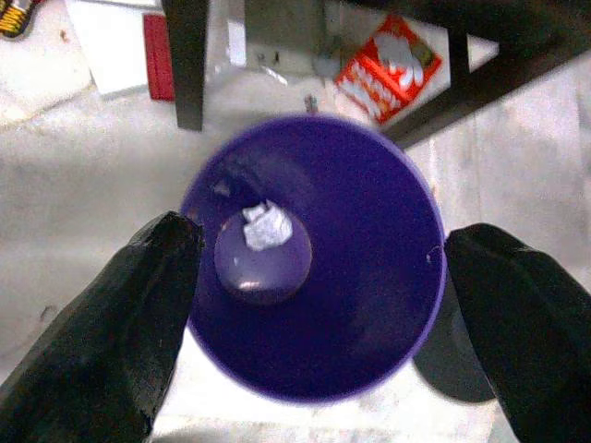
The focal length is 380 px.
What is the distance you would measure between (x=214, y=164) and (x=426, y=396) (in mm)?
646

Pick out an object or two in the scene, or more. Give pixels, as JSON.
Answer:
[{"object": "purple bin", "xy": [369, 304]}]

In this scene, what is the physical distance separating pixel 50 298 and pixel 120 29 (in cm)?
43.6

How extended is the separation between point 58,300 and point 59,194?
16.2 cm

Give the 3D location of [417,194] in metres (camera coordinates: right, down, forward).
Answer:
(0.130, -0.027, 0.397)

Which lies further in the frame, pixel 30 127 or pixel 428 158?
pixel 428 158

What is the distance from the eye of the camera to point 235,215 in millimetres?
616

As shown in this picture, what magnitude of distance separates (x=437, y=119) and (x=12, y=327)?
689 millimetres

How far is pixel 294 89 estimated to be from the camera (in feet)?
2.274

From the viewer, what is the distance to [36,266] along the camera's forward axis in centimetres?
56.0

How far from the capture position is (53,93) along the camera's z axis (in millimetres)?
576

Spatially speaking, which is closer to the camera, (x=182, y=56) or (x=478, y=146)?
(x=182, y=56)

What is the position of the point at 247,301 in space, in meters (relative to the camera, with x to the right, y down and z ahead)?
(-0.078, 0.134, 0.609)

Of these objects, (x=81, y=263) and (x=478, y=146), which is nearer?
(x=81, y=263)

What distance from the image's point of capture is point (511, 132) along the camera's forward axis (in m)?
0.820

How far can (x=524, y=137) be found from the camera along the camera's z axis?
0.831m

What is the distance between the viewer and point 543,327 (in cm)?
6.6

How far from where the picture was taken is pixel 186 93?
48.2 cm
